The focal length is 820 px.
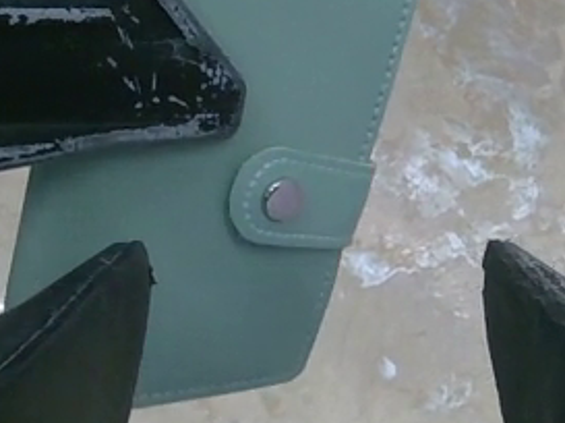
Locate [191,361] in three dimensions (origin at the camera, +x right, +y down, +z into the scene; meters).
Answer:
(-0.020, 0.032, 0.181)

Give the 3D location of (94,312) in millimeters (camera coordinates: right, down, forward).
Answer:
(-26, 14, 115)

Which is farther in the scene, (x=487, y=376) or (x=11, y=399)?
(x=487, y=376)

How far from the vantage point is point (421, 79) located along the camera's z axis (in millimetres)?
395

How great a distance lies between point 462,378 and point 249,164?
9.80 inches

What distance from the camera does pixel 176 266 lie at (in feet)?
0.559

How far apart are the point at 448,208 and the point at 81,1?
0.283 meters

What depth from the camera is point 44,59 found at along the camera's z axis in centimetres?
13.2

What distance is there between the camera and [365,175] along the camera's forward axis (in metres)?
0.189

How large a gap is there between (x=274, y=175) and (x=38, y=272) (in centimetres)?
5.1

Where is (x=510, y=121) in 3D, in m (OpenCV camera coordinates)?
(0.112, -0.044, 0.393)

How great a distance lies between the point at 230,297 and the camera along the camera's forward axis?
0.593 ft

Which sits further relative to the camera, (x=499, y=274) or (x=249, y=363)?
(x=249, y=363)

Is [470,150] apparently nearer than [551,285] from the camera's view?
No

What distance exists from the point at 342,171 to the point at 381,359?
22.0cm

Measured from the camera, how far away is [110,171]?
0.157m

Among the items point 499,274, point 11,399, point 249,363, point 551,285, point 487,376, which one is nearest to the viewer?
point 11,399

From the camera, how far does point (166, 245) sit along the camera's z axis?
0.550ft

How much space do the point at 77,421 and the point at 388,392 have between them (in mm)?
291

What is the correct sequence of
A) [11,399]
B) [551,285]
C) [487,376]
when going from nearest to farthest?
[11,399], [551,285], [487,376]

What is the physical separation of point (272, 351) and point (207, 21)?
8.0cm

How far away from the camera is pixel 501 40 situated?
0.396 m

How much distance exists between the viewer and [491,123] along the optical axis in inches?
15.47
